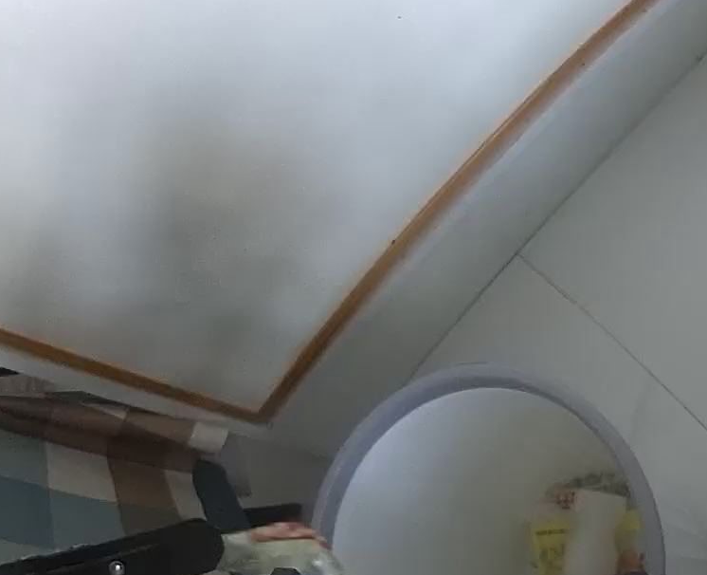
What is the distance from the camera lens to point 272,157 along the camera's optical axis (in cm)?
42.7

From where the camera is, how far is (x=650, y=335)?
0.447 meters

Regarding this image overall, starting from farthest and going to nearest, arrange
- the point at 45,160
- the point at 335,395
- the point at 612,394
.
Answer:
1. the point at 335,395
2. the point at 612,394
3. the point at 45,160

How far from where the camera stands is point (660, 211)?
1.602 feet

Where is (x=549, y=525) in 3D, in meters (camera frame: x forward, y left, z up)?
(0.398, -0.147, -0.178)

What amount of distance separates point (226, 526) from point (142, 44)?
41.0 cm

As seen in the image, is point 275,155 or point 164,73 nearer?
point 164,73

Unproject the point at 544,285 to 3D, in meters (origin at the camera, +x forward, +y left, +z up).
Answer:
(0.545, -0.182, 0.006)

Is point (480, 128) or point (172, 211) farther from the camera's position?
point (480, 128)

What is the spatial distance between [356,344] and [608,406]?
0.785 ft

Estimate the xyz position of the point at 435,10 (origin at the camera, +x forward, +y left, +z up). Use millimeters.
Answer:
(405, -51, 211)

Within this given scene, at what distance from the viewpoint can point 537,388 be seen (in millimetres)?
255

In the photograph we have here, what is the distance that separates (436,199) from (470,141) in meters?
0.059

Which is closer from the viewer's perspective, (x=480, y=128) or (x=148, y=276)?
(x=148, y=276)

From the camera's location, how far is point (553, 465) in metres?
0.404

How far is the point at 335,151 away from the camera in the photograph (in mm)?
445

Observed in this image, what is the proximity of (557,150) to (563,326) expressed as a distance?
168mm

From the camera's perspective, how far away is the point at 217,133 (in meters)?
0.399

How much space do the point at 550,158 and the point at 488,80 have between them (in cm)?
11.0

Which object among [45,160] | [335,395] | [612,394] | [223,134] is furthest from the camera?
[335,395]

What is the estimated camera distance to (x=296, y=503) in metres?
0.651

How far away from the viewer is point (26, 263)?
1.247ft

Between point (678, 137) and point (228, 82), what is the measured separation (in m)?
0.415
